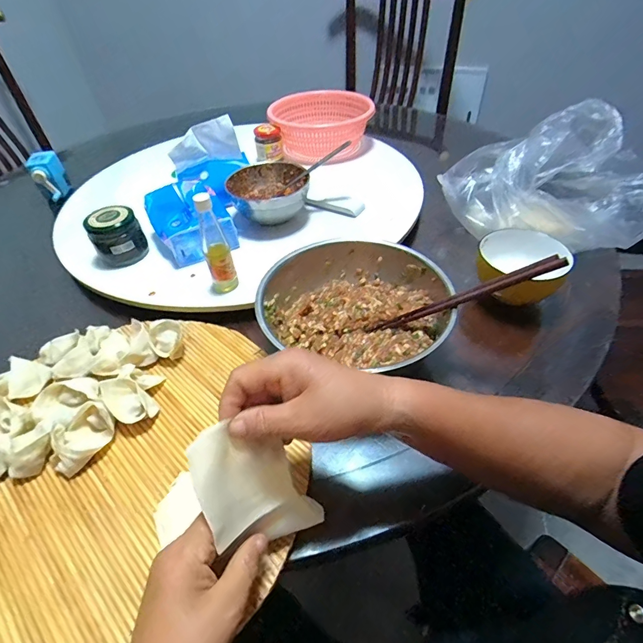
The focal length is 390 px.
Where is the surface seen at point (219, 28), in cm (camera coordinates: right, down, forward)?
(-44.3, -127.0, 170.0)

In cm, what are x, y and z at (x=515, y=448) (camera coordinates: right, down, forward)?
(14.7, 9.7, 29.9)

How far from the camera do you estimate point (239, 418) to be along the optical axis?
28.0cm

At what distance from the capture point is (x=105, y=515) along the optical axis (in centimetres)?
35.9

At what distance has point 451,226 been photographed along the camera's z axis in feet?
2.232

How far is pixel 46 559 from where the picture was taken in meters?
0.336

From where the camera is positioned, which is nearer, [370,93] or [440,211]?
[440,211]

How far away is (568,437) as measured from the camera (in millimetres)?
302

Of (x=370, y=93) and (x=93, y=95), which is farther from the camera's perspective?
(x=93, y=95)

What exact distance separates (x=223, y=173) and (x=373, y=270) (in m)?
0.336

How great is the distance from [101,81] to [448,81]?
1.593 metres

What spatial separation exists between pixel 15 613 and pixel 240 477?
0.716ft

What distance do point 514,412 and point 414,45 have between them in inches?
56.56

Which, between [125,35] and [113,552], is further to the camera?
[125,35]

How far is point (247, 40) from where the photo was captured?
5.549 ft

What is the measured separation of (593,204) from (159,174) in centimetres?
76.1

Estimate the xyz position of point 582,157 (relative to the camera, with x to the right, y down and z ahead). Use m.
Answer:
(0.337, -0.213, 0.508)

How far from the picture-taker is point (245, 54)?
5.697 ft

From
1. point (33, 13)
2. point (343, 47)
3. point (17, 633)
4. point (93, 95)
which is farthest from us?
point (93, 95)

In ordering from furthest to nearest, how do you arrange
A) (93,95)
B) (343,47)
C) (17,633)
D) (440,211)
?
(93,95)
(343,47)
(440,211)
(17,633)

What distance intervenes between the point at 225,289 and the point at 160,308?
9.2cm

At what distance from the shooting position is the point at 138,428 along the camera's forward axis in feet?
1.367

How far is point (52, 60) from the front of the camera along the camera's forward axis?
180.3 cm
